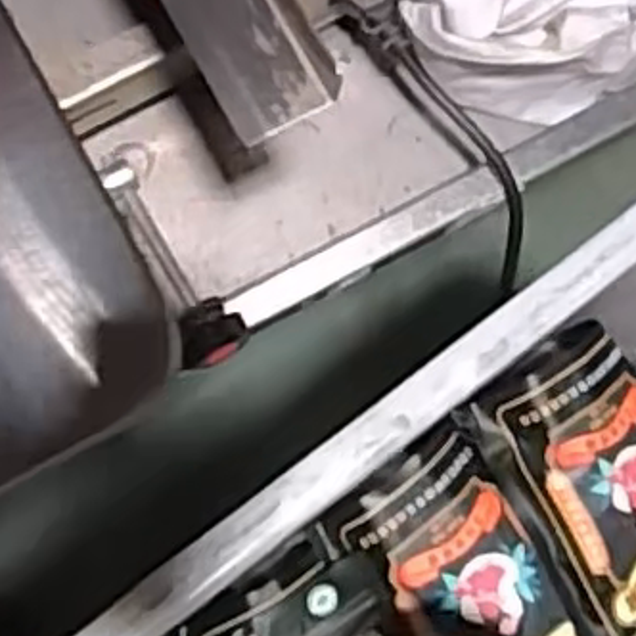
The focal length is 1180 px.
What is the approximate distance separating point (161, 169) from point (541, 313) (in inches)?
7.75

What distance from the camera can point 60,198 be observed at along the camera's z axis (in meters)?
0.36

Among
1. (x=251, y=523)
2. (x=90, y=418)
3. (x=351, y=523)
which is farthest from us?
(x=351, y=523)

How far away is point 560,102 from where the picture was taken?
562 millimetres

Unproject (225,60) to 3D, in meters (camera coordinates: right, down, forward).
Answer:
(-0.029, -0.081, 0.366)

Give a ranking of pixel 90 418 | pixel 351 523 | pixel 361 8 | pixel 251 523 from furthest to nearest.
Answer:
pixel 351 523 > pixel 361 8 > pixel 251 523 > pixel 90 418

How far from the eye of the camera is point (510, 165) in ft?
1.76

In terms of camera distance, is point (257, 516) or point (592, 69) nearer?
point (257, 516)

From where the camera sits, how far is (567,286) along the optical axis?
1.492ft

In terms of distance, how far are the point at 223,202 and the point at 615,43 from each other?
19.2 centimetres

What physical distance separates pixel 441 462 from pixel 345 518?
0.186 feet

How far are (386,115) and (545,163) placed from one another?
0.08 meters

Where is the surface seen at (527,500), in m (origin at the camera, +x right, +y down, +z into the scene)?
(0.108, 0.094, 0.624)

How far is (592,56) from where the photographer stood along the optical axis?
1.753 feet

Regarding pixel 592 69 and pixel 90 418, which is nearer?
pixel 90 418

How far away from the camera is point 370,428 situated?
441mm

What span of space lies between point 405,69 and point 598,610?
0.961ft

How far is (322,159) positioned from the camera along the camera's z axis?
0.56 m

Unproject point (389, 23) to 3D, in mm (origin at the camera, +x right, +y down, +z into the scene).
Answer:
(32, -131, 519)

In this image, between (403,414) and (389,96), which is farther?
(389,96)

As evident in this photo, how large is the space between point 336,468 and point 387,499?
170 millimetres

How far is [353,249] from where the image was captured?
528mm

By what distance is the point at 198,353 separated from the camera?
368 mm
